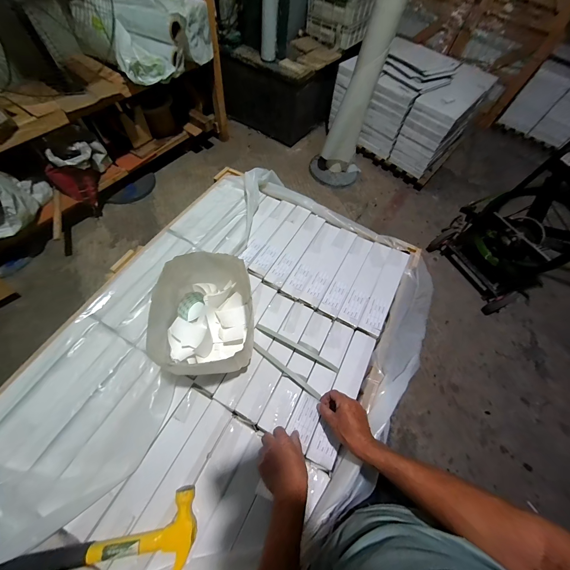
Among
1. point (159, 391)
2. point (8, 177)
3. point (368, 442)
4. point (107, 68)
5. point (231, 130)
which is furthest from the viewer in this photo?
point (231, 130)

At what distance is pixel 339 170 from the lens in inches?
85.63

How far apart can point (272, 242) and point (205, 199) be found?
306mm

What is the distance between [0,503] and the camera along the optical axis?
462 mm

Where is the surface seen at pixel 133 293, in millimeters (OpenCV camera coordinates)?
(-419, 24, 690)

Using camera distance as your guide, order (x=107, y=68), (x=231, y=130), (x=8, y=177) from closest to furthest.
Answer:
(x=8, y=177)
(x=107, y=68)
(x=231, y=130)

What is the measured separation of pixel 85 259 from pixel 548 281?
127.95 inches

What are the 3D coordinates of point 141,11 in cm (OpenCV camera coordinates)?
(-78.8, -149.5, 136.2)

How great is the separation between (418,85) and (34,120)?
2550 mm

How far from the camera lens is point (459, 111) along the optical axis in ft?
6.46

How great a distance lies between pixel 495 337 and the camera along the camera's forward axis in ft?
5.35

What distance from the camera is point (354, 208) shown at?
207.7 centimetres

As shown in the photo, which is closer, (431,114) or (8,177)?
(8,177)

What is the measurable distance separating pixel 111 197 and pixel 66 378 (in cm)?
165.1

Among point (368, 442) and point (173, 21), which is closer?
point (368, 442)

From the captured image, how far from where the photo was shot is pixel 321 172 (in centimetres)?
216.6

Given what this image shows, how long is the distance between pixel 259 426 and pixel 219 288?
34.2cm

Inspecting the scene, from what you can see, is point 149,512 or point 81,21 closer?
point 149,512

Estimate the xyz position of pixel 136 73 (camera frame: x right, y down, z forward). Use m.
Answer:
(-0.829, -1.175, 1.386)

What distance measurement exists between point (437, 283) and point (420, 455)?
1.06 m

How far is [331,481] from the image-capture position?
0.51 meters

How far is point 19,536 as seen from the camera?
44.3 centimetres

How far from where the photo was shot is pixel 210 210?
0.85 m
